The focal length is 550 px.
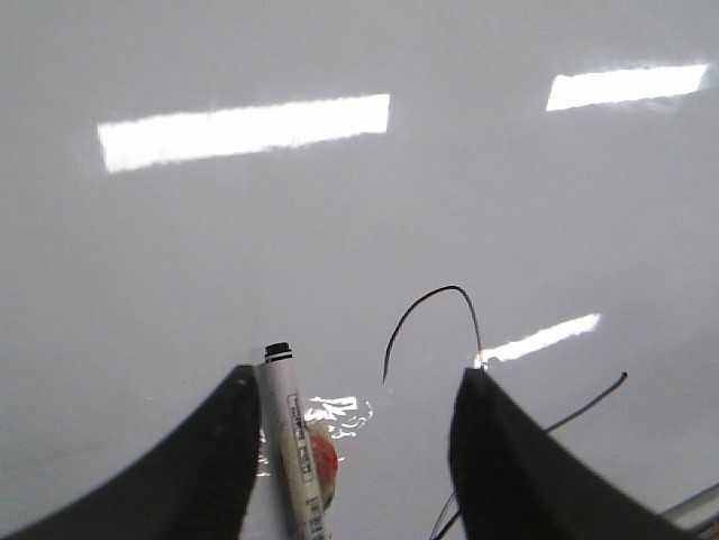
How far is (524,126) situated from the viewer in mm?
439

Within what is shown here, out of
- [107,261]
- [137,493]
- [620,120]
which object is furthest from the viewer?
[620,120]

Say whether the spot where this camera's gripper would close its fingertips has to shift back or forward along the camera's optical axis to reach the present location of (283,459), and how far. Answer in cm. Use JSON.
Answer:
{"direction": "forward", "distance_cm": 17.8}

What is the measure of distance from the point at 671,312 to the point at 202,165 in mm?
379

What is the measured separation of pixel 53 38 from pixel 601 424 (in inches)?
16.62

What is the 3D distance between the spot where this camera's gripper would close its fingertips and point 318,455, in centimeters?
20.3

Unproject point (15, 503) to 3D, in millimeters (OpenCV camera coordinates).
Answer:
(-158, 117, 255)

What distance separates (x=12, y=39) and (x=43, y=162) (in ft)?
0.222

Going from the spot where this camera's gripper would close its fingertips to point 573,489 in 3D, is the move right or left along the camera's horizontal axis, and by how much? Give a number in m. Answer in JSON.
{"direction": "right", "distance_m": 0.029}

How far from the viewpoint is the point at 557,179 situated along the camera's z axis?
439 mm

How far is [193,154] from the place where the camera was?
324 millimetres

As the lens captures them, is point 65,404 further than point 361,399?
No

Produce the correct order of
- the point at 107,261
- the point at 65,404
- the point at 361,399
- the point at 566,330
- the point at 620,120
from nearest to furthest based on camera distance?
the point at 65,404 < the point at 107,261 < the point at 361,399 < the point at 566,330 < the point at 620,120

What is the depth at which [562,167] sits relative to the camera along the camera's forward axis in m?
0.444

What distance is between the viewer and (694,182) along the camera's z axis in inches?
19.91

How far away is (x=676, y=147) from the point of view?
508 millimetres

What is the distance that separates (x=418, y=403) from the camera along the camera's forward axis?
13.57 inches

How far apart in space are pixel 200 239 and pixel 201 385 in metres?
0.081

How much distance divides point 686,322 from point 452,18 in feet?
1.012

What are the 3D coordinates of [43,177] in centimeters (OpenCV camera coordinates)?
(-16.4, -3.6, 28.9)

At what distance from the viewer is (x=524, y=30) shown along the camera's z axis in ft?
1.521

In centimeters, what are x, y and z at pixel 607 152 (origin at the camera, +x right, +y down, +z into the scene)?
(20.8, -8.0, 46.9)

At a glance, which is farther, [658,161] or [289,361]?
[658,161]

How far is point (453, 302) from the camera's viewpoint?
0.373 m

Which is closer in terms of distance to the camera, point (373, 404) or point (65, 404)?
point (65, 404)

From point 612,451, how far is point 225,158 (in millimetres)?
329

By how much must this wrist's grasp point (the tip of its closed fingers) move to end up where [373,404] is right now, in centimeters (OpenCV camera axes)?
(0.8, 6.1, 21.7)
